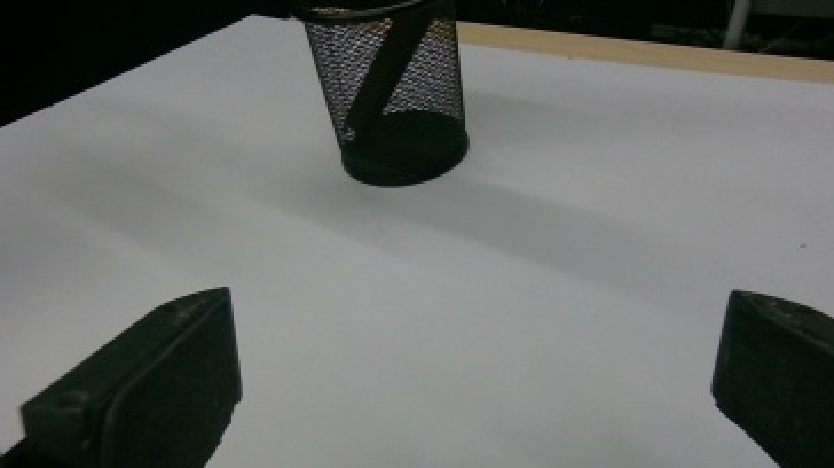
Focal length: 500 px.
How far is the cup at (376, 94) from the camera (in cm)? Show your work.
True span ≈ 7.7 cm
Edges: (325, 100), (462, 86)
Apparent span = √((462 - 325)² + (100 - 86)²) = 138 px
Distance from the camera = focal length · true span / apparent span = 500 · 7.7 / 138 = 27.9 cm
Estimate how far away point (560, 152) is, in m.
0.30
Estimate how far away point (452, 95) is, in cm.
28.1
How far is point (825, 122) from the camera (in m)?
0.29
